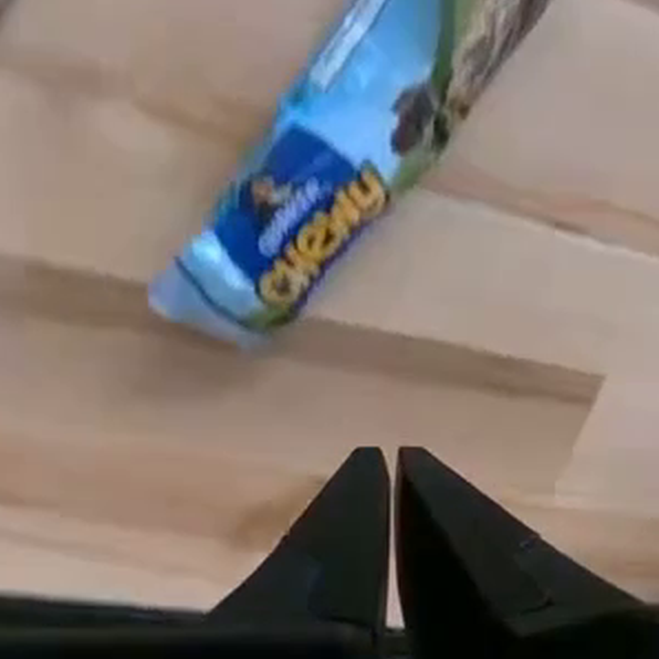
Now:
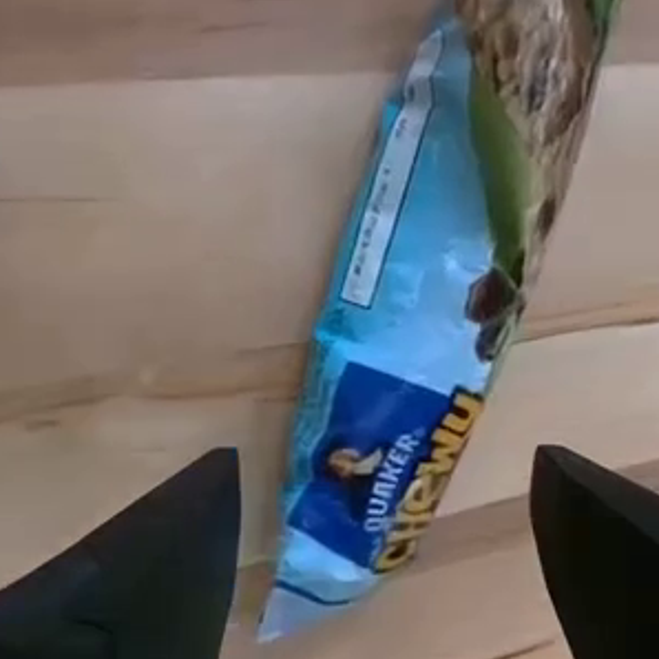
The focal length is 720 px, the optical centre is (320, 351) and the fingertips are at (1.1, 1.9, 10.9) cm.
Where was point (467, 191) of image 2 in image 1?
[423, 9]
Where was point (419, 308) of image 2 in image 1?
[360, 97]
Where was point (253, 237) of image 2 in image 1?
[258, 8]
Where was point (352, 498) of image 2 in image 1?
[257, 218]
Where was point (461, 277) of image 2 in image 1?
[398, 82]
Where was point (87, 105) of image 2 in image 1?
out of view
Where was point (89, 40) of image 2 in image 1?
out of view
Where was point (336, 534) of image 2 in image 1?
[236, 243]
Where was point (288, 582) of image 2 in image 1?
[186, 266]
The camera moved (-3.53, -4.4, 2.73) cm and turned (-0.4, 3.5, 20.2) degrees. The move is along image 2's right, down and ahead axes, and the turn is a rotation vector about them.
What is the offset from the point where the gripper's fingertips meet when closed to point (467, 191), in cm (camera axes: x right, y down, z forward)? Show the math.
Match in image 1: (423, 9)
Lens distortion: small
Without the rotation = (423, 9) rotated by (0.4, -3.5, -20.2) degrees = (254, -3)
Disparity in x = 254 - 467 = -213 px
Pixels from centre = 254 - 320 = -66 px
Depth = (focal length × move right - pixels from centre × move ahead) / disparity = (720 × (-3.53) - (-66) × 2.73) / (-213) = (-2541.6 - (-180.18)) / (-213) = -2361.42 / (-213) = 11.1 cm
Right of the camera = (x - centre x) × depth / focal length = (467 - 320) × 11.1 / 720 = 2.3 cm
Down from the camera = (y - centre y) × depth / focal length = (191 - 351) × 11.1 / 720 = -2.5 cm
From the fingertips = (right, down, depth) - fingertips = (2.3, -2.5, 11.1) - (1.1, 1.9, 10.9) = (1.2, -4.4, 0.2) cm
If I closed now, would that point be between the fingertips? no
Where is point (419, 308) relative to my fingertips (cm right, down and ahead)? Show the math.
Match in image 1: (360, 97)
Lens distortion: small
Without the rotation = (360, 97) rotated by (0.4, -3.5, -20.2) degrees = (225, 100)
Disparity in y = 100 - 308 = -208 px
Pixels from centre = 100 - 351 = -251 px
Depth = (focal length × move down - pixels from centre × move ahead) / disparity = (720 × (-4.4) - (-251) × 2.73) / (-208) = (-3168 - (-685.23)) / (-208) = -2482.77 / (-208) = 11.9 cm
Right of the camera = (x - centre x) × depth / focal length = (419 - 320) × 11.9 / 720 = 1.6 cm
Down from the camera = (y - centre y) × depth / focal length = (308 - 351) × 11.9 / 720 = -0.7 cm
From the fingertips = (right, down, depth) - fingertips = (1.6, -0.7, 11.9) - (1.1, 1.9, 10.9) = (0.5, -2.6, 1.0) cm
If I closed now, would that point be between the fingertips? no
